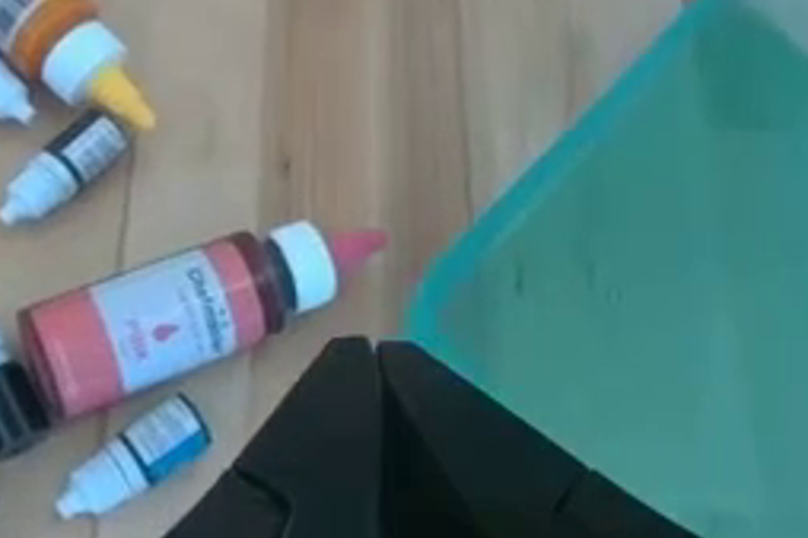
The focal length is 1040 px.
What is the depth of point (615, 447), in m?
0.347
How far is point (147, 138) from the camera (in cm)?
36.5
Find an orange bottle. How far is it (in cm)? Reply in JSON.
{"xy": [33, 14], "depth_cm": 34.1}
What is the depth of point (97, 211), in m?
0.351
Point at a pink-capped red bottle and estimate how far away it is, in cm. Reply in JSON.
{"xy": [182, 310], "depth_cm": 30.6}
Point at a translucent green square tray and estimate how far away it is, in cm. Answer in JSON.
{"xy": [698, 300], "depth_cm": 37.4}
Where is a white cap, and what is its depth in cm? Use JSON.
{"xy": [303, 243], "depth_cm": 32.6}
